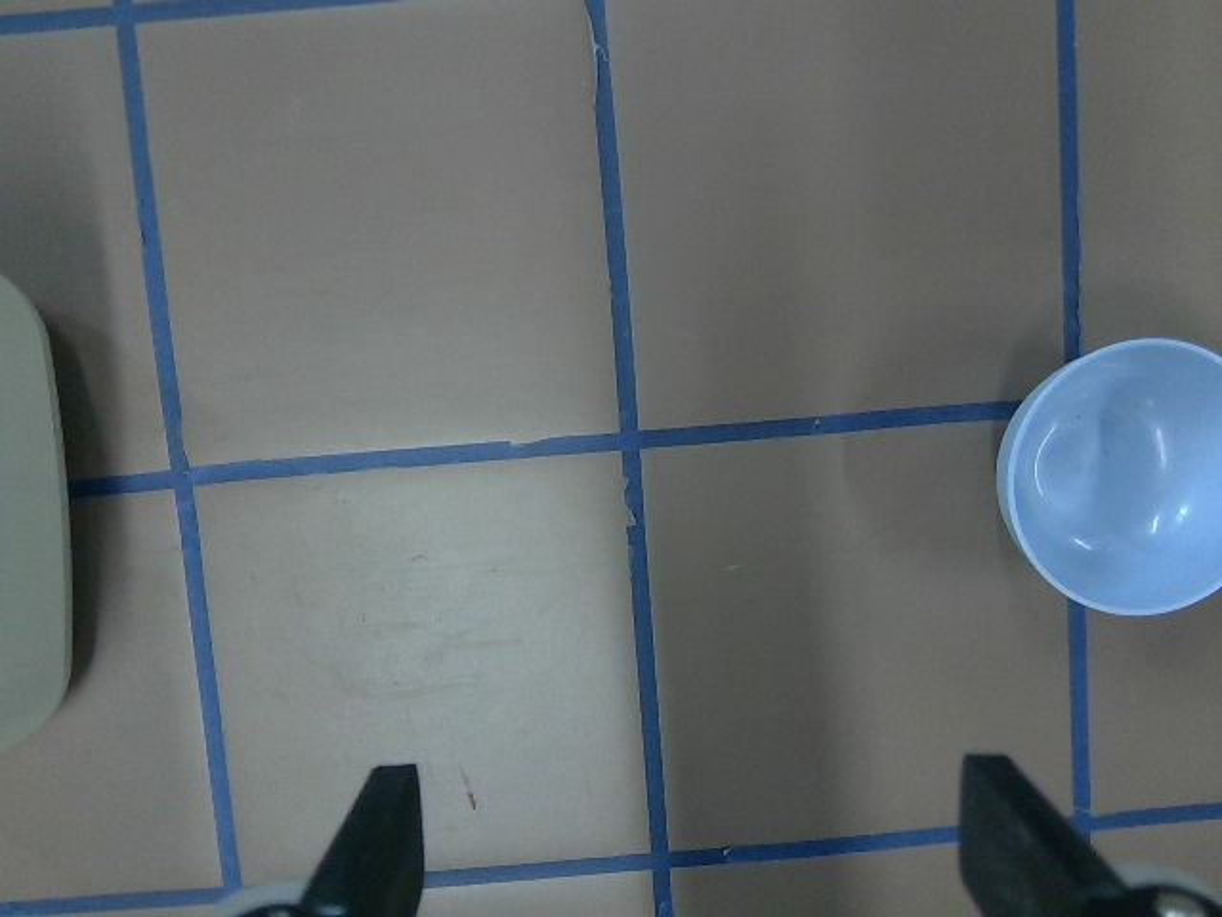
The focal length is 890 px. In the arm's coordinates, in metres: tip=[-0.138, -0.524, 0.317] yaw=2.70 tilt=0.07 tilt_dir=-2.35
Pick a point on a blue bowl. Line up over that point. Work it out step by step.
Blue bowl: at (1110, 463)
Going straight down, the gripper lands at: (630, 539)
Offset right in the image ≈ 0.261 m
Offset up in the image ≈ 0.036 m
Image right, in the arm's axes = (cos(yaw), sin(yaw)) = (cos(2.70), sin(2.70)) = (-0.904, 0.427)
Image up, in the arm's axes = (-sin(yaw), cos(yaw)) = (-0.427, -0.904)
Move = offset right × image right + offset up × image up = 0.261 × (-0.904, 0.427) + 0.036 × (-0.427, -0.904) = (-0.251, 0.079) m
Target = tip + move = (-0.138, -0.524) + (-0.251, 0.079) = (-0.389, -0.445) m
Distance to move = √((-0.251)² + 0.079²) = 0.263 m
Lined up to begin with (within 0.02 m)? 0.263 ≥ 0.02, so no
